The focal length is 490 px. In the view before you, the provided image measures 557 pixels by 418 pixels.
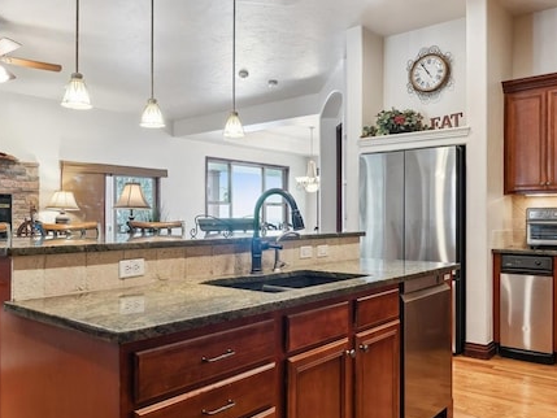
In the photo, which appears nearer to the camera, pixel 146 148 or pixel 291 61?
pixel 291 61

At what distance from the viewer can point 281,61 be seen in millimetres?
5569

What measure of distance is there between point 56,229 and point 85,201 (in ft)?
11.6

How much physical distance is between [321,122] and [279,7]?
2.82 m

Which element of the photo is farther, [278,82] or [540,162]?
[278,82]

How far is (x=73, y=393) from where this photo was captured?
4.51ft

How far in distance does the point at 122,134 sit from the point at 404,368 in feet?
22.3

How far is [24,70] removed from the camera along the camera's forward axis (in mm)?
5712

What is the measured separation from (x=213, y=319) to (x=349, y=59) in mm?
3910

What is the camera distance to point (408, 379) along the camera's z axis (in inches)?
94.6

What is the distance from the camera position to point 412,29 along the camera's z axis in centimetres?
473

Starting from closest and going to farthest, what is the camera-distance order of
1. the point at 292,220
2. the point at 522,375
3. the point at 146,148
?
1. the point at 292,220
2. the point at 522,375
3. the point at 146,148

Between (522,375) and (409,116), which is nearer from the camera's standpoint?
(522,375)

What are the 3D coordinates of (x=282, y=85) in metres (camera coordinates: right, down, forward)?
(0.05, -1.65, 6.55)

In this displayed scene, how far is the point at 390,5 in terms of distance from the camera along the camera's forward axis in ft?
13.7

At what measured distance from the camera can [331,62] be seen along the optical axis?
5.67 m

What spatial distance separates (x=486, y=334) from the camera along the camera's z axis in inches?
158

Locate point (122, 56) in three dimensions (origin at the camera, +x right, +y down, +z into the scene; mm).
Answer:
(-1705, -1666, 5308)

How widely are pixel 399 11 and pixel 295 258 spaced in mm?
2720

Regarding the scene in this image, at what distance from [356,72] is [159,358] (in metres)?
3.94

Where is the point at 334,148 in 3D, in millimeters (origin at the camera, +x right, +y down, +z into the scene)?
(762, -826, 6735)

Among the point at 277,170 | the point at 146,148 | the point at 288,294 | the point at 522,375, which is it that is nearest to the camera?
the point at 288,294

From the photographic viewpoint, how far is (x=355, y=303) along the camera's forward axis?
2.08 metres
